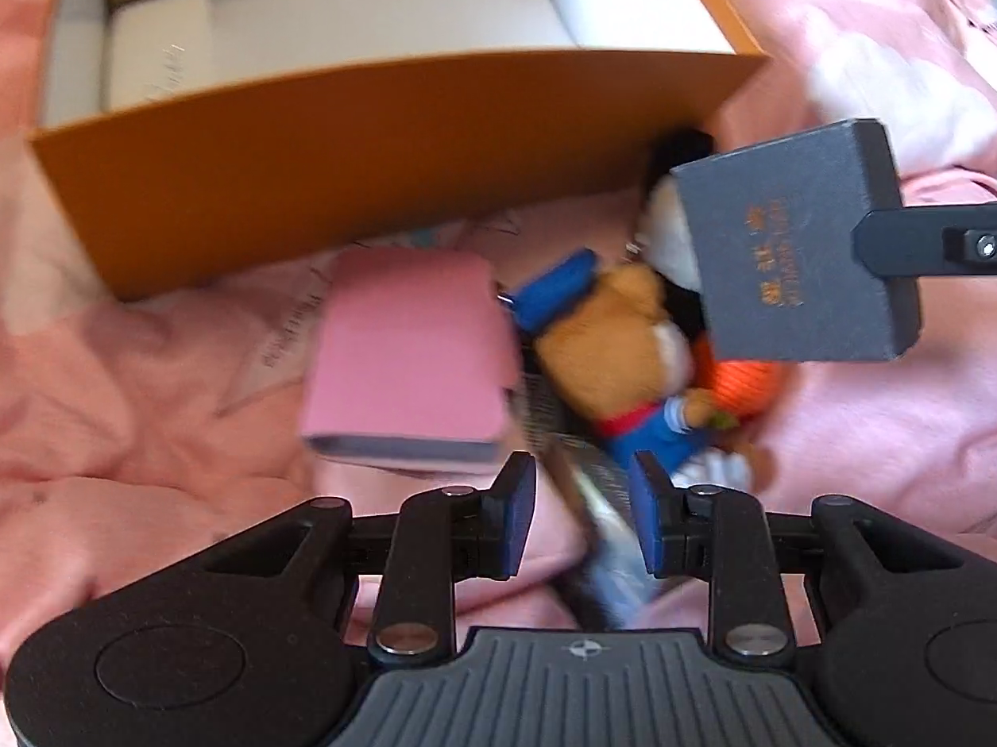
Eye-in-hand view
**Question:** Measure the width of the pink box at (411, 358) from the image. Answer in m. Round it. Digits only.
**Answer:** 0.08

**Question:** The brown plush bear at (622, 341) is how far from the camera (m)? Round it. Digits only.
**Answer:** 0.23

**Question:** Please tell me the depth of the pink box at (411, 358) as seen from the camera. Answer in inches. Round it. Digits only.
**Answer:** 8

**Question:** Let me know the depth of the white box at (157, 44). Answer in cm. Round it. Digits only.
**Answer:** 21

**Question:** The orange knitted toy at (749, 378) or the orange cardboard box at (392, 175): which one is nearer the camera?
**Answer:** orange cardboard box

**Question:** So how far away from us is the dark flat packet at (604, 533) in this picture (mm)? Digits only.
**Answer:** 206

